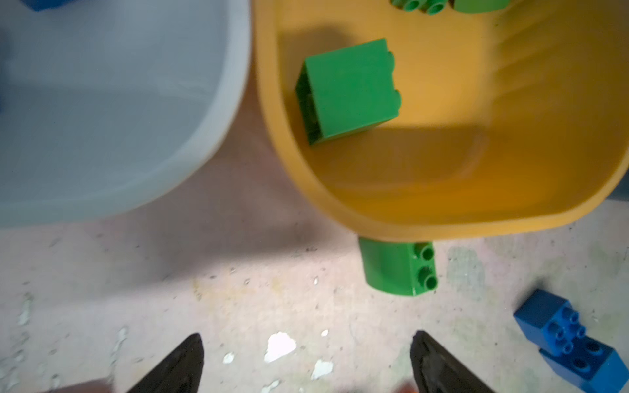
**Question:** If the green lego located at x=348, y=96 stays put and the blue brick located at x=547, y=318 is nudged sideways toward it, is the blue brick located at x=547, y=318 nudged right or left?
**Answer:** left

**Question:** If an editor dragged the two together until they overlapped, respecting occlusion by depth, which of the green lego located at x=348, y=96 or the blue brick located at x=547, y=318 would stay fully visible?
**Answer:** the green lego

**Question:** To help someone find the blue brick located at x=547, y=318, should I tell them to look left of the green lego located at x=348, y=96 in the image?
**Answer:** no

